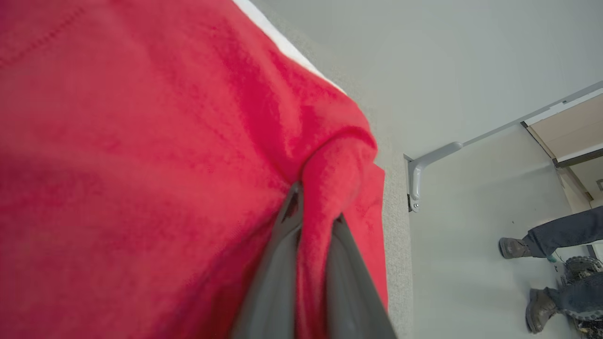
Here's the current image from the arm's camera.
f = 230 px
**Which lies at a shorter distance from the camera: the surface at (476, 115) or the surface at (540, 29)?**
The surface at (540, 29).

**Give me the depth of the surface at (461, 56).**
20.5in.

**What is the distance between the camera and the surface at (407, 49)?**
20.9in.

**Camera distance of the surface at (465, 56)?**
20.5in.

